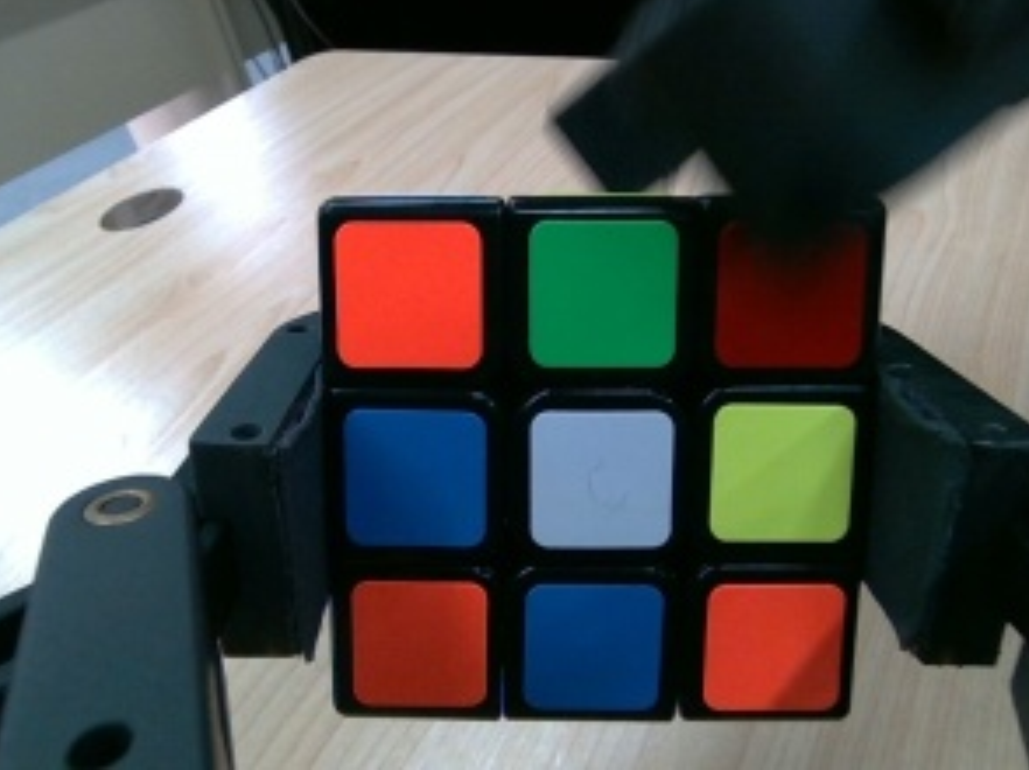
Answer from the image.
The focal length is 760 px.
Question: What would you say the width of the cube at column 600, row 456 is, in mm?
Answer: 57 mm

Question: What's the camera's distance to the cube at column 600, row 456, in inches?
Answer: 3.2 in

